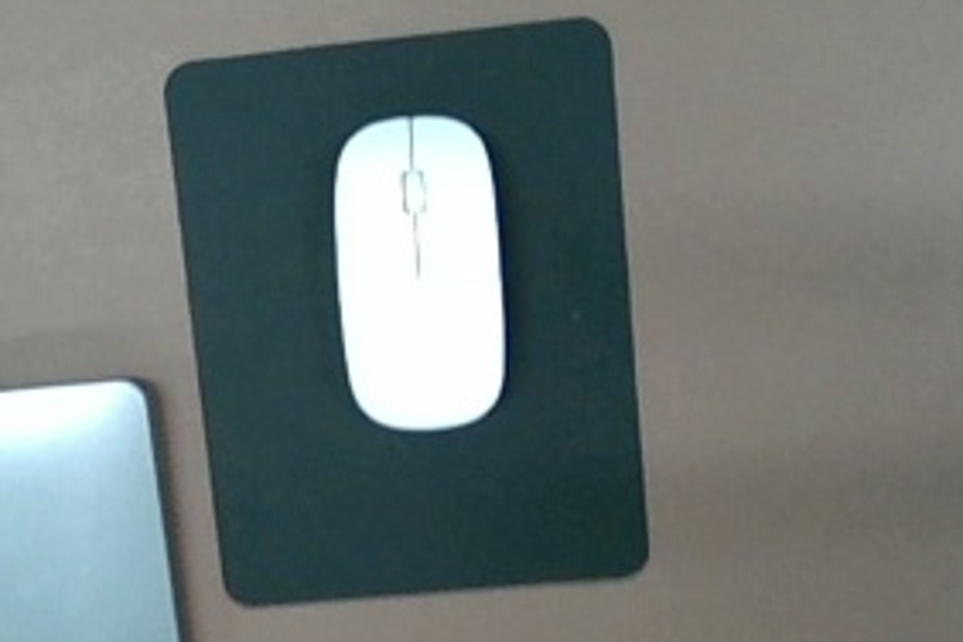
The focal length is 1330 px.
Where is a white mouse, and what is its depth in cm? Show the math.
Pixel: (418, 192)
Edges: (411, 116), (428, 427)
Apparent size = √((428 - 411)² + (427 - 116)²) = 311 px
Physical size ≈ 11.2 cm
Distance from the camera = focal length · physical size / apparent size = 1330 · 11.2 / 311 = 47.9 cm
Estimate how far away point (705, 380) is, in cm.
49.4
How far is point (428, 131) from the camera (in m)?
0.469
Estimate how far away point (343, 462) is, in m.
0.507
